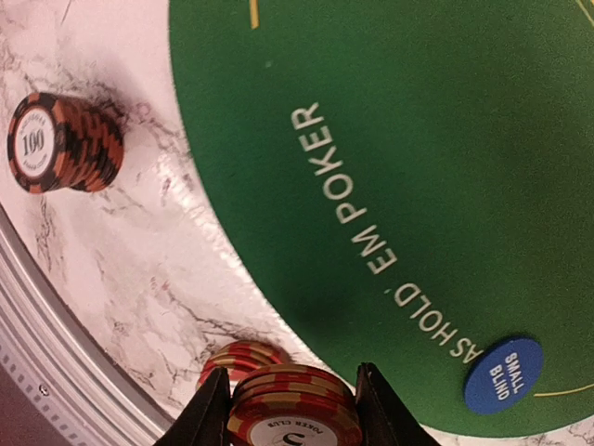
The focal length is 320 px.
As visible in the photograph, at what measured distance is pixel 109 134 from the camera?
116 millimetres

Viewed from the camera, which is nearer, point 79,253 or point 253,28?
point 253,28

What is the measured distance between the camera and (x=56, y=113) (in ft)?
0.290

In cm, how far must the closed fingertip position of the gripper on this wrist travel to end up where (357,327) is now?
4.6

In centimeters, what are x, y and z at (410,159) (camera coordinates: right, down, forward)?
(4.6, -2.3, 11.4)

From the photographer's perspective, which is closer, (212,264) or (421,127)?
(421,127)

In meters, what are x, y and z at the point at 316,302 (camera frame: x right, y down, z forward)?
(0.011, 0.034, 0.129)

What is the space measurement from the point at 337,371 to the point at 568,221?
131mm

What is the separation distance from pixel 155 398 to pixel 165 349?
40 mm

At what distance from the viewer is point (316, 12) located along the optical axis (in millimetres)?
106

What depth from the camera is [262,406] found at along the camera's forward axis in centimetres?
7.5

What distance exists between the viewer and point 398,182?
0.382 feet

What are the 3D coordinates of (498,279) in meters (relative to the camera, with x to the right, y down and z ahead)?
(0.093, 0.026, 0.119)

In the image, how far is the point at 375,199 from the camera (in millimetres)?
119

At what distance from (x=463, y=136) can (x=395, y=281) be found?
0.064 metres

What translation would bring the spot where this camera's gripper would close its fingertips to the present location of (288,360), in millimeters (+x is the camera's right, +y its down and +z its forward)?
(-2, 13, 44)

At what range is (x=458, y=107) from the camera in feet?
0.354

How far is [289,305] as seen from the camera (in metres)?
0.130

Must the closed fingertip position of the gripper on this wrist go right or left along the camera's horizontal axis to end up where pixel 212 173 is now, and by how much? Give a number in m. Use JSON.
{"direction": "left", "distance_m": 0.032}

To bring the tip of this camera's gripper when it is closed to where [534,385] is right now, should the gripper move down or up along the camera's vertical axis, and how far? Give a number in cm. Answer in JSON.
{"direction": "down", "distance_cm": 4.1}

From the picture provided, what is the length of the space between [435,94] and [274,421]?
0.124 meters

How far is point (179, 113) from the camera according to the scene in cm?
12.0

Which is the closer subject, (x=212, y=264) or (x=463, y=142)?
(x=463, y=142)

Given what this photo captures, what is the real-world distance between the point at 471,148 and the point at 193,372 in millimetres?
165

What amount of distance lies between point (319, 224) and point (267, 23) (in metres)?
0.082
